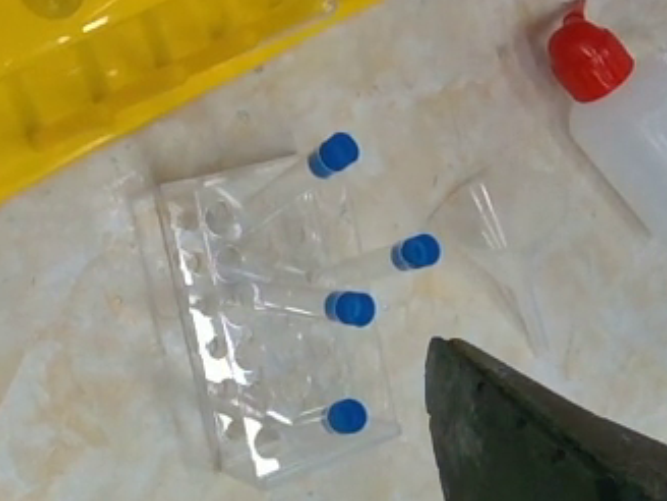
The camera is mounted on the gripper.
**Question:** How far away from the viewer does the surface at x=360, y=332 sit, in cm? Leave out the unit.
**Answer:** 43.0

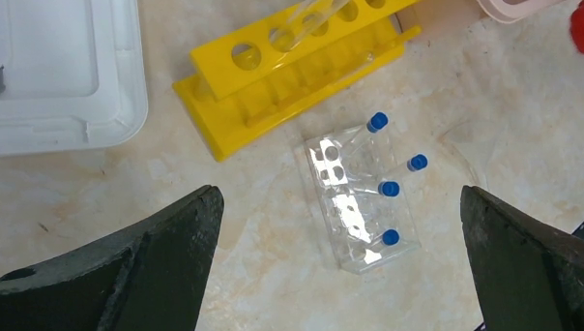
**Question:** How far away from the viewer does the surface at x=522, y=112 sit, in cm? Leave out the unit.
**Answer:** 51.5

